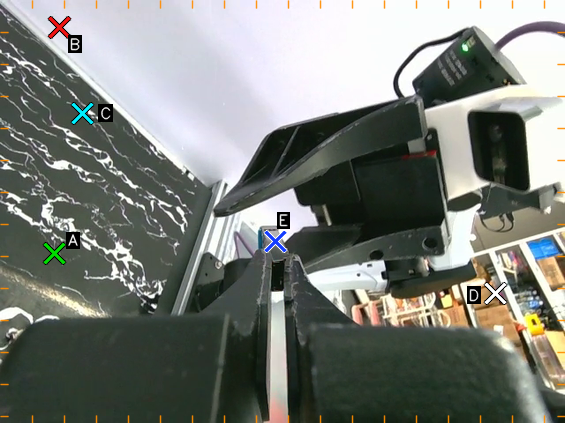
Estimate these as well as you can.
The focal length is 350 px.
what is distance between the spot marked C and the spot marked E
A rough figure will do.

Estimated: 563 mm.

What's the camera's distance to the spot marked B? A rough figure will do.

580 mm or so.

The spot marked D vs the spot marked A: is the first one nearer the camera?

no

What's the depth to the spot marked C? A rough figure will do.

Its depth is about 572 mm.

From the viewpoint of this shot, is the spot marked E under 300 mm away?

yes

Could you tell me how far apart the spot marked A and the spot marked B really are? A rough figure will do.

Just about 400 mm.

